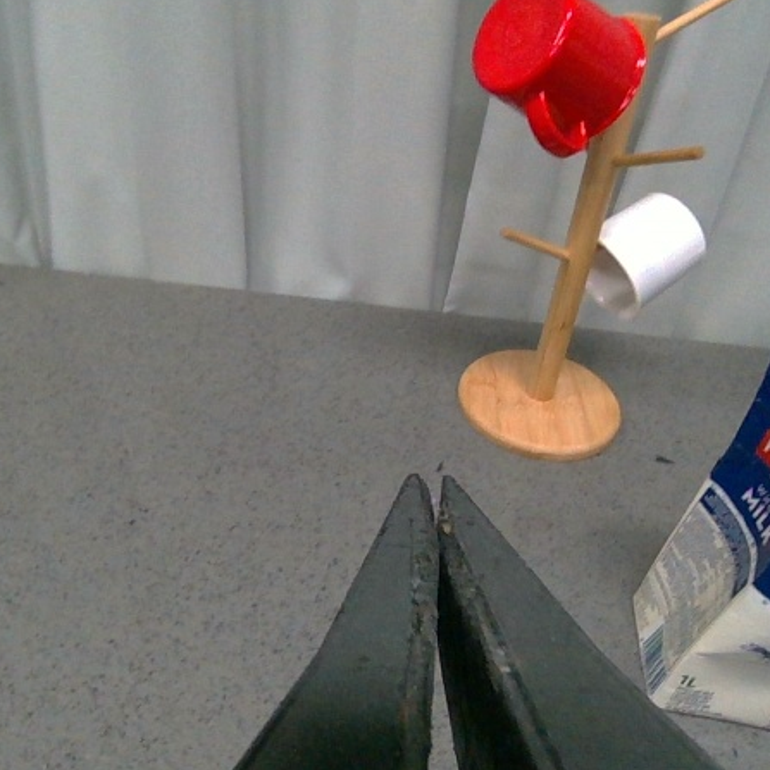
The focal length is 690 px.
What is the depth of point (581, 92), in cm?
37.1
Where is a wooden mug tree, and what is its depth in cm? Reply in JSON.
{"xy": [553, 364], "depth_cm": 53.5}
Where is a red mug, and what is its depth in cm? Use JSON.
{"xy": [560, 52], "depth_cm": 34.9}
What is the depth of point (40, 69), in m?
0.598
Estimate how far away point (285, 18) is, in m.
0.563
